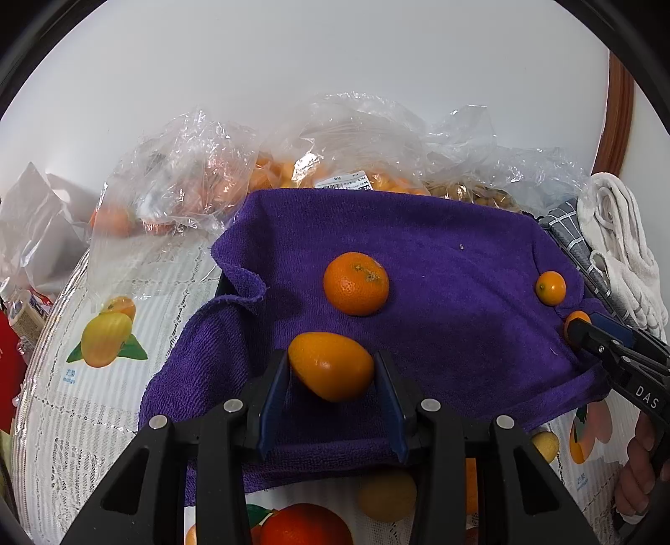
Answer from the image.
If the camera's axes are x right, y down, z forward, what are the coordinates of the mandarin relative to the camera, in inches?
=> (0.6, -0.2, 5.8)
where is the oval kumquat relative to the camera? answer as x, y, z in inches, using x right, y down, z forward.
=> (0.0, 1.2, 4.2)
